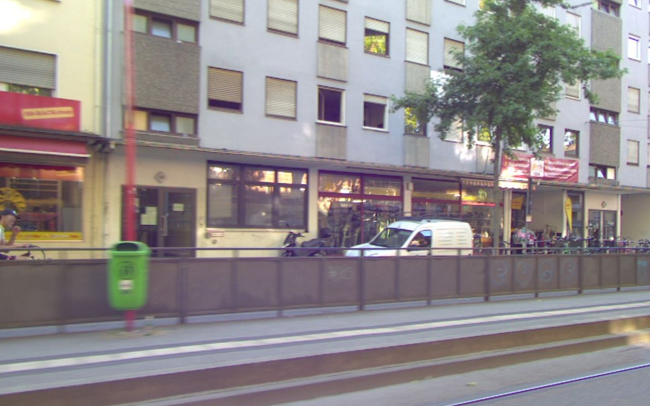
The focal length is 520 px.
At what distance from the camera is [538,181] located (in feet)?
75.7

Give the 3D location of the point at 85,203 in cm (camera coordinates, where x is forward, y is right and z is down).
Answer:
(1454, -673, 1)

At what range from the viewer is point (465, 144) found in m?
19.5

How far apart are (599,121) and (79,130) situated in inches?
984

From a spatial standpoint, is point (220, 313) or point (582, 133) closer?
point (220, 313)

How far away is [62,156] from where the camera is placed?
43.0 ft

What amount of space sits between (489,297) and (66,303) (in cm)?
706

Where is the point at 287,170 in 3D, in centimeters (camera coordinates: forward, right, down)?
(1826, -134, -107)

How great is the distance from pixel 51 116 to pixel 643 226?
33.3 m

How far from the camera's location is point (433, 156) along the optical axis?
70.6ft

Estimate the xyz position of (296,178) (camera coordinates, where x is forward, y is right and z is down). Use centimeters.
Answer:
(1846, -101, -84)

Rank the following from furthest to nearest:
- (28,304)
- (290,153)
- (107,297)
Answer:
(290,153) → (107,297) → (28,304)

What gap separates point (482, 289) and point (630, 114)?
969 inches

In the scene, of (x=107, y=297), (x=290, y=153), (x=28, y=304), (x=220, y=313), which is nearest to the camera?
(x=28, y=304)

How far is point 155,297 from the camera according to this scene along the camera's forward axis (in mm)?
6519

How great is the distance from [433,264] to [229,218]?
9346mm

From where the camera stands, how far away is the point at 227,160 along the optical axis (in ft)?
55.5

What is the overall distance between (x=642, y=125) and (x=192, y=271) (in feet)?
100

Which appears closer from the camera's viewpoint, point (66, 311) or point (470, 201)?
point (66, 311)

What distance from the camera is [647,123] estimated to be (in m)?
30.0

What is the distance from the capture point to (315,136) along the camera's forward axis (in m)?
18.5

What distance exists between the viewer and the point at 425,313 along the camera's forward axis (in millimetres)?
7367

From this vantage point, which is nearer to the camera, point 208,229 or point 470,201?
point 208,229
